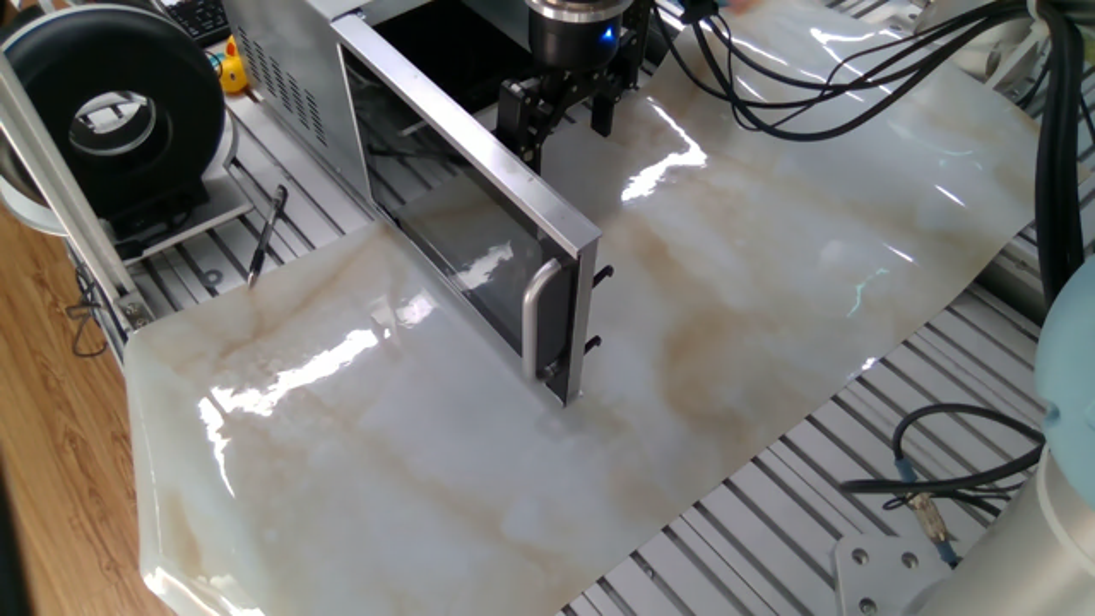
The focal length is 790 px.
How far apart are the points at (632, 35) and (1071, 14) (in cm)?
37.6
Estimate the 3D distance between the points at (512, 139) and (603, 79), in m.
0.10
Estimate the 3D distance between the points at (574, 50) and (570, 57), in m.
0.007
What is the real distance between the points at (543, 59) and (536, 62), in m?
0.01
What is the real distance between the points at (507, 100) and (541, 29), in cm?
6.2
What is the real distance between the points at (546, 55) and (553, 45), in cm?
1.3
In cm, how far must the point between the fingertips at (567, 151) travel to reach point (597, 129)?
4.2
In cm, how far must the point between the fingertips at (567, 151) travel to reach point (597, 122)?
4.3
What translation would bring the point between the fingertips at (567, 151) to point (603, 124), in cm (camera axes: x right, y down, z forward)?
3.4, -2.7, 0.6
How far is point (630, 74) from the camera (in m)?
0.72
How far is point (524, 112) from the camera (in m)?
0.65
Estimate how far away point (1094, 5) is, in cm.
34.5
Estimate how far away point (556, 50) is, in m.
0.62
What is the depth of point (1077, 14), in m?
0.36
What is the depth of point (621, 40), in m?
0.69
